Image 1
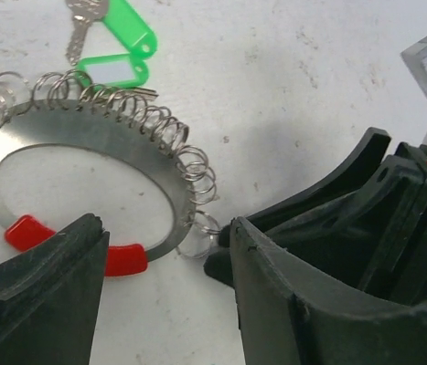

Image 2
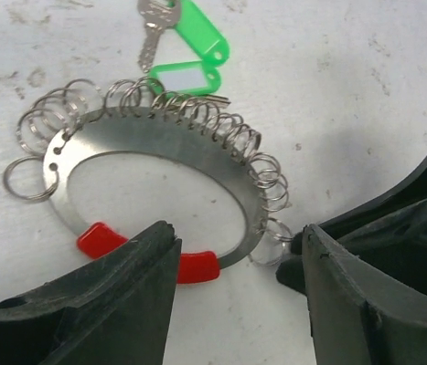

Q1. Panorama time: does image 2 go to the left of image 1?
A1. Yes

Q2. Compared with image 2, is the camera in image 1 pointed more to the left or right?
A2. Right

